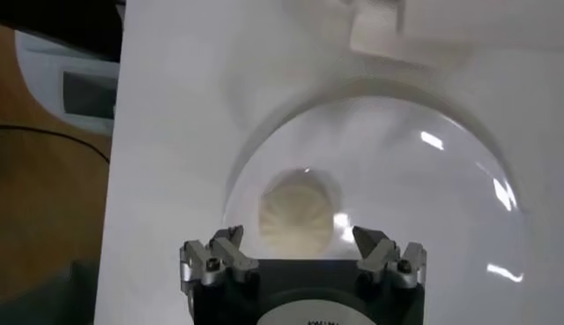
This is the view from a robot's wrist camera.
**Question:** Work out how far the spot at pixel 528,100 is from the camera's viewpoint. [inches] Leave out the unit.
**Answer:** 12

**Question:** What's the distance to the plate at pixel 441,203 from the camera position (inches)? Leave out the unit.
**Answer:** 12

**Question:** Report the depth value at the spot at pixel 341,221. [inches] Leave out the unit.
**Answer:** 13

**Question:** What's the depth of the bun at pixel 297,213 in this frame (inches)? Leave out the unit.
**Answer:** 11

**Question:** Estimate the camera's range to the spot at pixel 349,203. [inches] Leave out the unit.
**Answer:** 13

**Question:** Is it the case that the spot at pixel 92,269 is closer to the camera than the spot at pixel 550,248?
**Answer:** No

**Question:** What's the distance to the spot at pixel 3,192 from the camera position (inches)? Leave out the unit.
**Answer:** 43

